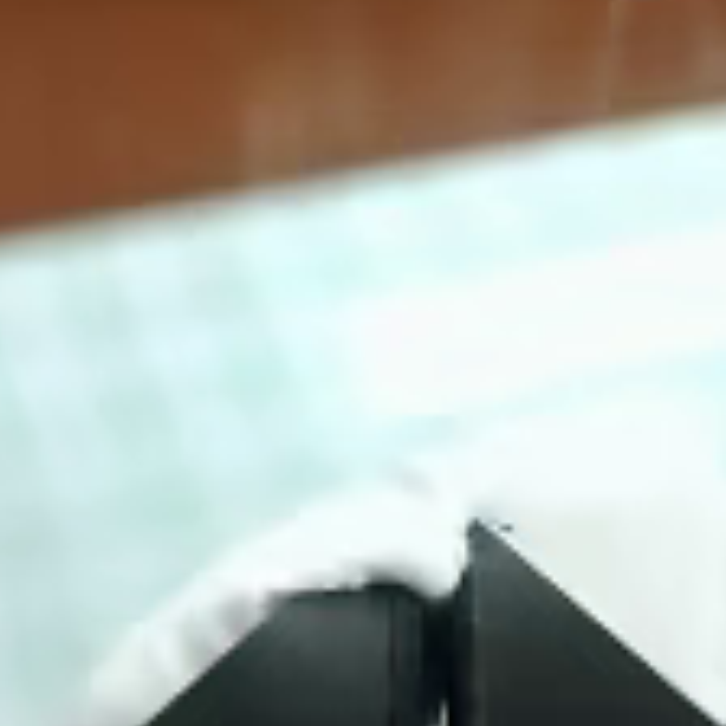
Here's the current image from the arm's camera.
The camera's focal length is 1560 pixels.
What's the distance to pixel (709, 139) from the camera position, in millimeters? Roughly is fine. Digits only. 1046
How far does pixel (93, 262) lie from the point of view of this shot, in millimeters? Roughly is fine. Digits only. 937
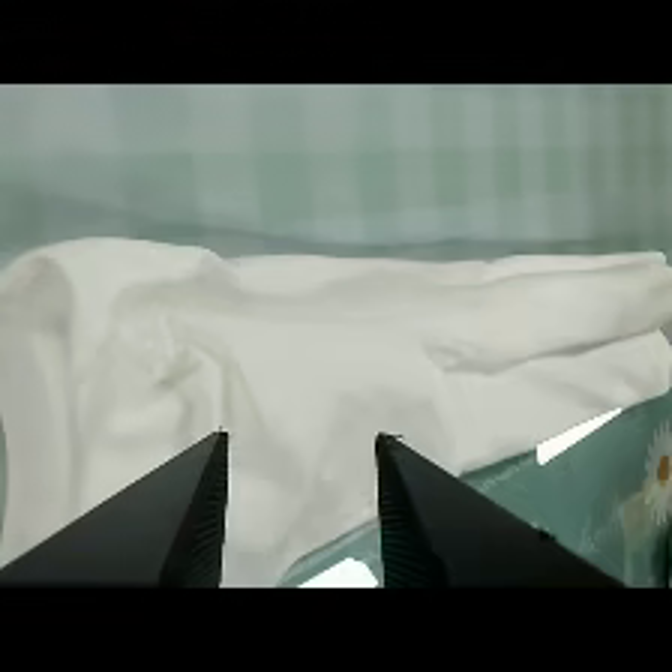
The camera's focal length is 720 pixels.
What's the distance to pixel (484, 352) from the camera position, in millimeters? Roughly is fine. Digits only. 506
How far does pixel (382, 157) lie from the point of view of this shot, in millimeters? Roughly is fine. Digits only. 429
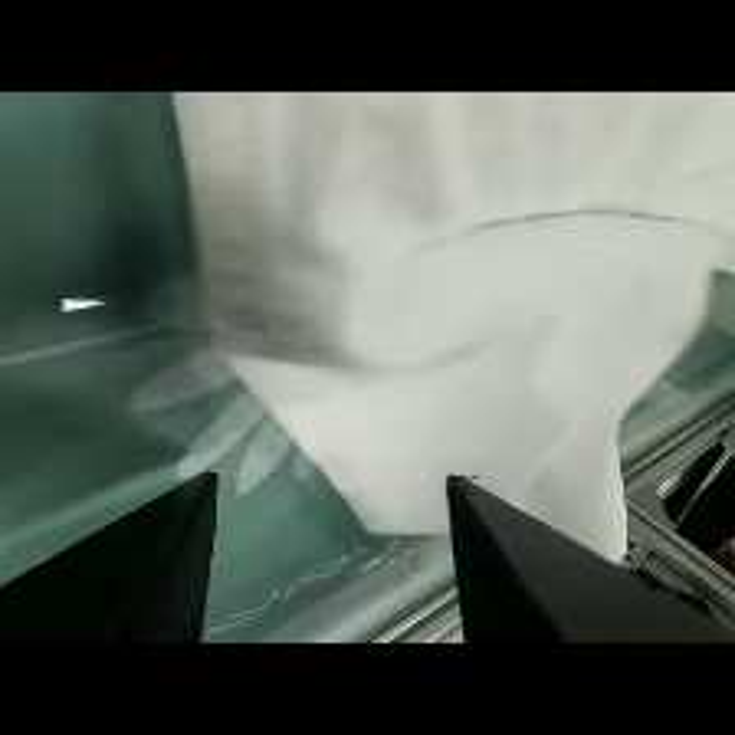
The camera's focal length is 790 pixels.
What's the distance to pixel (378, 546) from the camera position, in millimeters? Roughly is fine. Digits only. 273
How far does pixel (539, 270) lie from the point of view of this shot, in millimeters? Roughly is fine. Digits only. 225
